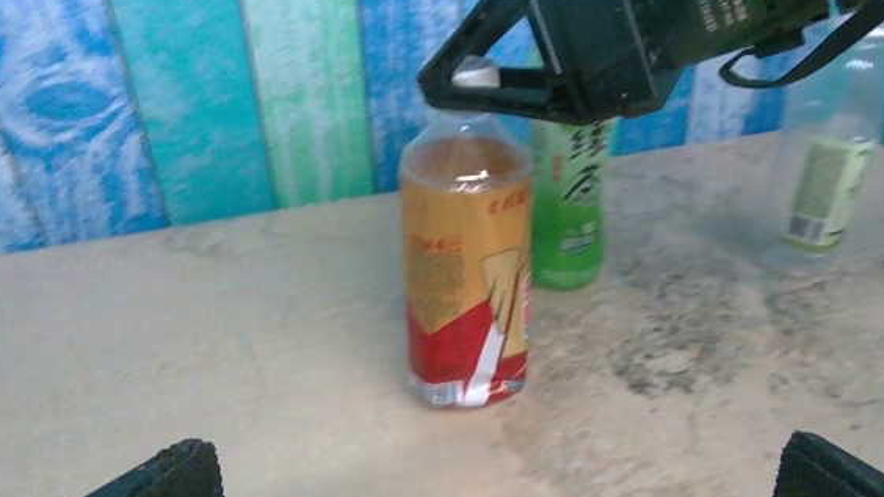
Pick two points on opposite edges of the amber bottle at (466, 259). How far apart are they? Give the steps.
Real span ≈ 6.3 cm
Endpoints: (403, 259), (528, 259)
Span in pixels = 528 - 403 = 125 px
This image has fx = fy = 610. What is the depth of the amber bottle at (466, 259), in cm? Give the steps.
Depth = focal length · real span / span in pixels = 610 · 6.3 / 125 = 30.7 cm
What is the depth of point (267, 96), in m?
0.533
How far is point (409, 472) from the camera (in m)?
0.317
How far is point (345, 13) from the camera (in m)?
0.527
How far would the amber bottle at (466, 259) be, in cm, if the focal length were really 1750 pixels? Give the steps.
Depth = focal length · real span / span in pixels = 1750 · 6.3 / 125 = 88.2 cm
